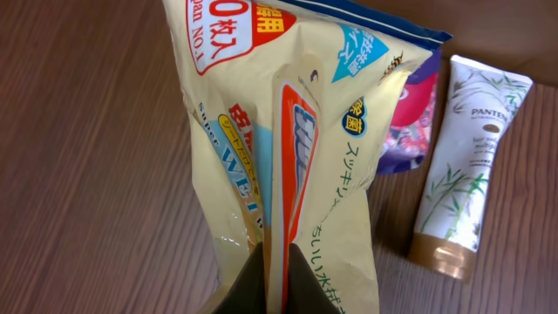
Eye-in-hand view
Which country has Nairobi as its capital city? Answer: Kenya
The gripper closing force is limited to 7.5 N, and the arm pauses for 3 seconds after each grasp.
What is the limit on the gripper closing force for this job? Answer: The gripper closing force is limited to 7.5 N.
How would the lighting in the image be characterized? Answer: Rather dim overall
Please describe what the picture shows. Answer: The picture shows a pale packet with Japanese text close to the camera, with a white tube and a partly hidden purple item behind it on a brown wood-like surface.
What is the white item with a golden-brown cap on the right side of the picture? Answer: It is a Pantene tube.
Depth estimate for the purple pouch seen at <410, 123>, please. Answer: Approximately 21.7 cm.
